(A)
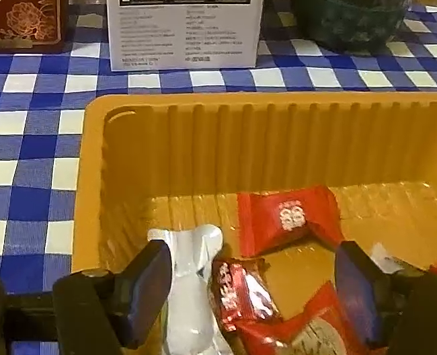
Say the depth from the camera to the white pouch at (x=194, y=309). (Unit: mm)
248
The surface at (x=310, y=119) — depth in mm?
322
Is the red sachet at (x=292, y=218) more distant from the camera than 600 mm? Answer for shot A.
no
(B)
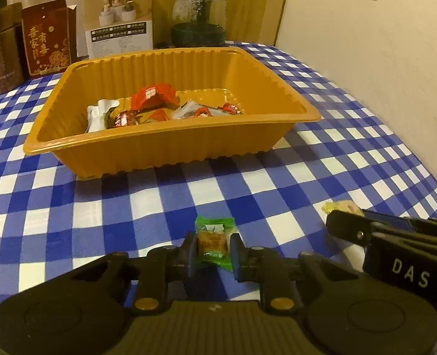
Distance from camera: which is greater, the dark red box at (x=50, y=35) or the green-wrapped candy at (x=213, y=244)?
dark red box
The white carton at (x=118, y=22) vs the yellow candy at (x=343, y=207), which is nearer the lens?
yellow candy
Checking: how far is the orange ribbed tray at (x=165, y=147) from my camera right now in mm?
197
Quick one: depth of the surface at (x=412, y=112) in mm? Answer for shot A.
330
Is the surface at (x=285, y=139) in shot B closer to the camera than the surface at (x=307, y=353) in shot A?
no
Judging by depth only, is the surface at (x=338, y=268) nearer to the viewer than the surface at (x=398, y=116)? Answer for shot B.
yes
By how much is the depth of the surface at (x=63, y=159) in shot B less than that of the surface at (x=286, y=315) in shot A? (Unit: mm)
109
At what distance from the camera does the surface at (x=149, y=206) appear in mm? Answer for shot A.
326
